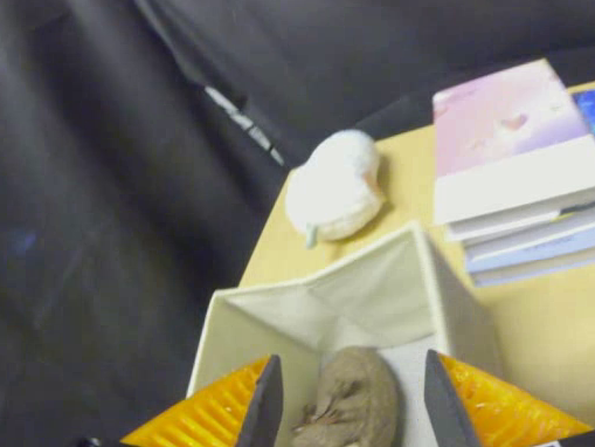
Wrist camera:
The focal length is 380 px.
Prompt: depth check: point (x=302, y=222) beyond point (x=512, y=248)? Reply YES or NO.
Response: YES

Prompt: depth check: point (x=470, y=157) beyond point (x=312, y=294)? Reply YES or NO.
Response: YES

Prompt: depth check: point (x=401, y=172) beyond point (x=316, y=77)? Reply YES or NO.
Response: NO

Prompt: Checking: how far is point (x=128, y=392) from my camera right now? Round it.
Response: 60 cm

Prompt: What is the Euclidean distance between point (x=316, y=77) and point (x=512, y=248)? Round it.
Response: 59 cm

